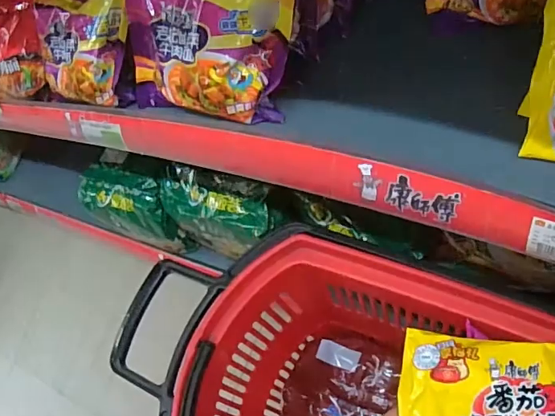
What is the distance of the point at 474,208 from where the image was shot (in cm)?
36.5

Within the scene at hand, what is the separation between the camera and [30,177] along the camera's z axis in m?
1.022

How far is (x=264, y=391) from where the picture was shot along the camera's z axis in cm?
61.7

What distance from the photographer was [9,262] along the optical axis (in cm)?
92.9

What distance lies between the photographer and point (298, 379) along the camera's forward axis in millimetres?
630

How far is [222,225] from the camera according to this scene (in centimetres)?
63.8

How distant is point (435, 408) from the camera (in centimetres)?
31.8

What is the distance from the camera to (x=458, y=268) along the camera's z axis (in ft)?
1.794

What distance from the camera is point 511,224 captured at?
35.2 cm
